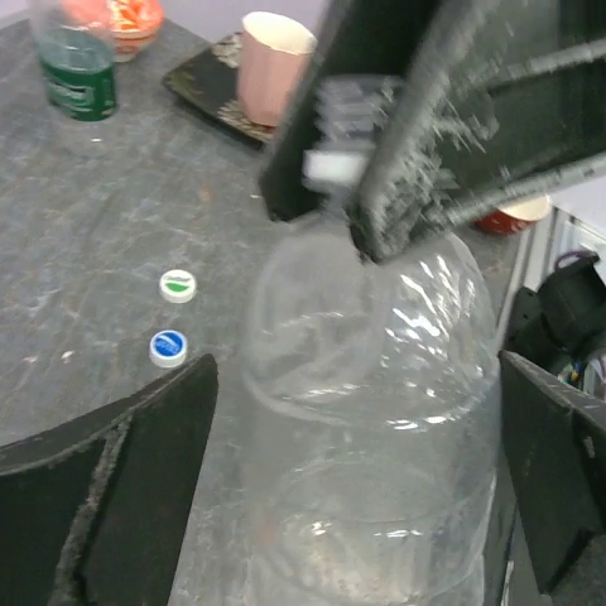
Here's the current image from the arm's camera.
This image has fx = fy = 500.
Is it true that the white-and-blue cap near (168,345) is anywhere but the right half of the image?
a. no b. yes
b.
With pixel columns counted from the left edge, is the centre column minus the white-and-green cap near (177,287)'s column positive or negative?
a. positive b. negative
a.
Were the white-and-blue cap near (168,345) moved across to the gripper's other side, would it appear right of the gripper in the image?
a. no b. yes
b.
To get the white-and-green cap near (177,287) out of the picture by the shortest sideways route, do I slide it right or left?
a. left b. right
a.
